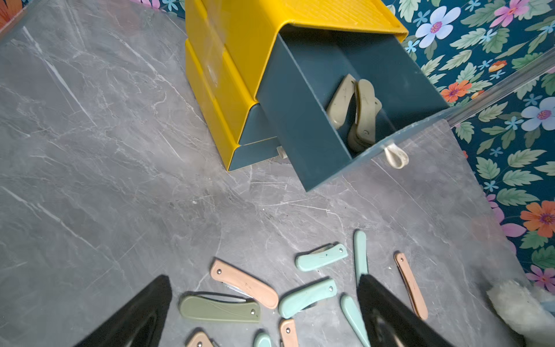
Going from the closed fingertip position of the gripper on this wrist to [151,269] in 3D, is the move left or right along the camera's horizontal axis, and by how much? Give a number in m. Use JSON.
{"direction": "left", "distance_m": 0.141}

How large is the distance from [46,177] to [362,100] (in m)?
0.391

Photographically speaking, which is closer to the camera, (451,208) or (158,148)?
(158,148)

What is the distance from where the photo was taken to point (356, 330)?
11.07 inches

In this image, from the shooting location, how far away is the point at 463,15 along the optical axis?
1.545 ft

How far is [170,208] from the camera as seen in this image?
0.885ft

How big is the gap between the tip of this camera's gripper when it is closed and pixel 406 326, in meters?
0.056

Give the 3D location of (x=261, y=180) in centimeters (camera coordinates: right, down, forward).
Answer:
(-1.2, 1.0, 33.8)

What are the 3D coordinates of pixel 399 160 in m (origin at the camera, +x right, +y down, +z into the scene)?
(0.123, -0.012, 0.181)

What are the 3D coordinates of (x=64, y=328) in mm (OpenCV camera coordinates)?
(-201, 142, 191)

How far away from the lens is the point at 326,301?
28.8cm

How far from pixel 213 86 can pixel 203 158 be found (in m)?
0.107

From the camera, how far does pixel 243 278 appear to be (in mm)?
258

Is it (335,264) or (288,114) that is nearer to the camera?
(288,114)

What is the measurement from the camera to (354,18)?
0.595 ft

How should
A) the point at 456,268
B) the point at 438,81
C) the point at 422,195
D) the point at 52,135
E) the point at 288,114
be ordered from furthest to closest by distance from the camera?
the point at 438,81 > the point at 422,195 > the point at 456,268 > the point at 52,135 > the point at 288,114

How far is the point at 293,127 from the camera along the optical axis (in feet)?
0.515

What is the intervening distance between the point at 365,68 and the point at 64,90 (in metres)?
0.437

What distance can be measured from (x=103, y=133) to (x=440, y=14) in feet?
2.453

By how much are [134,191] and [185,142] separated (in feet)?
0.334

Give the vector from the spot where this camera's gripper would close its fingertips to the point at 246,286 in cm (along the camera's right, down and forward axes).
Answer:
(-3.0, 8.8, 16.2)

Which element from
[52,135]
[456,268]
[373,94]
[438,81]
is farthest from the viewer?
[438,81]

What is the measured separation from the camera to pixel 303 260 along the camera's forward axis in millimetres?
296

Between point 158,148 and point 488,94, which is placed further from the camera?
point 488,94

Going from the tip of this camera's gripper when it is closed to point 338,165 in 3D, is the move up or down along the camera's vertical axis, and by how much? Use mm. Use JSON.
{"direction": "up", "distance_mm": 56}

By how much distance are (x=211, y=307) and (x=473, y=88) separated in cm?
94.7

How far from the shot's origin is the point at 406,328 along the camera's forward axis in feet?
0.209
